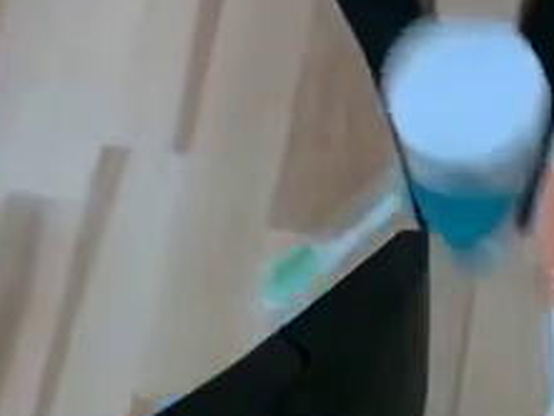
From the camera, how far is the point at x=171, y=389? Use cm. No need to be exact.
35cm
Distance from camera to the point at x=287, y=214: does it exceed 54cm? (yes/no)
no
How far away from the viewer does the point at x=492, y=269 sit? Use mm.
299mm
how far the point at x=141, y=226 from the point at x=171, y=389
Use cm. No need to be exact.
7cm
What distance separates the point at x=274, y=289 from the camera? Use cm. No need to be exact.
34cm
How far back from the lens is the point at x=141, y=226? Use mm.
367mm
